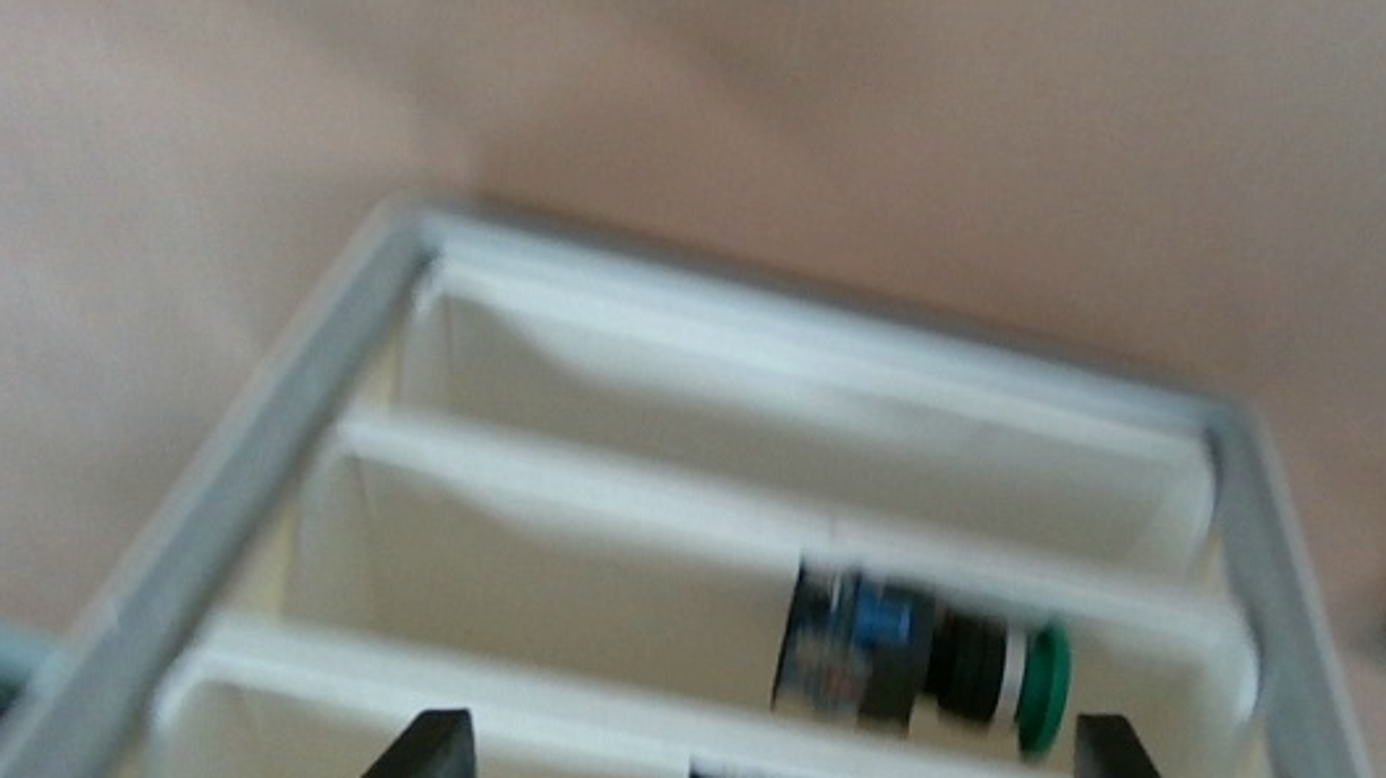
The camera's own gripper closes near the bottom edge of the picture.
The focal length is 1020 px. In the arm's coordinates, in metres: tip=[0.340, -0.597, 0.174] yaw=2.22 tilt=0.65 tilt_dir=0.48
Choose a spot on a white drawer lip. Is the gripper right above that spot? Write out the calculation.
White drawer lip: at (58, 742)
Where the gripper would land: (875, 188)
Gap right in the image ≈ -0.133 m
Gap up in the image ≈ -0.013 m
Image right, in the arm's axes = (cos(yaw), sin(yaw)) = (cos(2.22), sin(2.22)) = (-0.605, 0.797)
Image up, in the arm's axes = (-sin(yaw), cos(yaw)) = (-0.797, -0.605)
Move = gap right * image right + gap up * image up = -0.133 * (-0.605, 0.797) + (-0.013) * (-0.797, -0.605) = (0.091, -0.098) m
New position = tip + move = (0.340, -0.597) + (0.091, -0.098) = (0.431, -0.695) m
Distance to move = sqrt(0.091^2 + (-0.098)^2) = 0.134 m
Lined up (within 0.02 m)? 0.134 >= 0.02, so no
